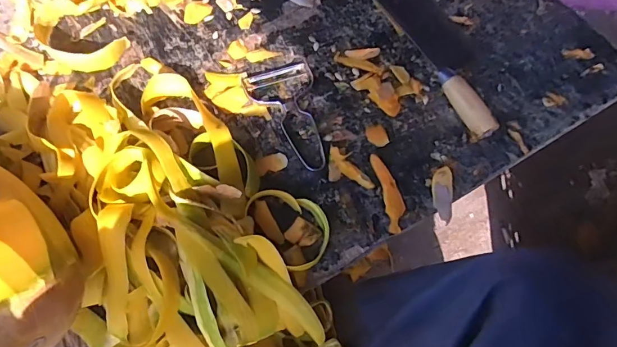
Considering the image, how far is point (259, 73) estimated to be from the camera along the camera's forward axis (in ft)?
1.818

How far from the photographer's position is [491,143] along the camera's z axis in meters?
0.559

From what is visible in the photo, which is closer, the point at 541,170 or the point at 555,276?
the point at 555,276

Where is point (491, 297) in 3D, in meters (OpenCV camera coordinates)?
(0.149, 0.103, 0.358)

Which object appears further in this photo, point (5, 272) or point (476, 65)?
point (476, 65)

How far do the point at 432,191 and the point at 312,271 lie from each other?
177 mm

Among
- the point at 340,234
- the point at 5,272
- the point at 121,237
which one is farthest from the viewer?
the point at 340,234

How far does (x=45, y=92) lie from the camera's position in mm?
498

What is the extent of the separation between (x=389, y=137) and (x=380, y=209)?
0.096 metres

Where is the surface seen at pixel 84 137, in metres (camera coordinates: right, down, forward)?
(-0.258, -0.041, 0.460)

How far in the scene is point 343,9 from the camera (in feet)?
2.003

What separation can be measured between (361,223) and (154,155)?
0.796 ft

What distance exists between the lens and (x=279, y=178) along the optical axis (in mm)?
502

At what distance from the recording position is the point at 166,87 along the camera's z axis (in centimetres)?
50.5

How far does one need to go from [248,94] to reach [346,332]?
44.8cm

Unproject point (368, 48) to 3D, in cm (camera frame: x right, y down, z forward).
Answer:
(8.1, -17.2, 58.5)

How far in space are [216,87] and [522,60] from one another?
0.431 meters

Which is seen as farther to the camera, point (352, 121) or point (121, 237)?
point (352, 121)

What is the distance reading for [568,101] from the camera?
0.605 metres

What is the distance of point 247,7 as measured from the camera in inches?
23.47

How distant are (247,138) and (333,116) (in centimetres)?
11.5

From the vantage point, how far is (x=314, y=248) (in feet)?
1.551

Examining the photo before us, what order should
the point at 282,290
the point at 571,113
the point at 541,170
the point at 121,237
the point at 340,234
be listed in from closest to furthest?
the point at 121,237
the point at 282,290
the point at 340,234
the point at 571,113
the point at 541,170
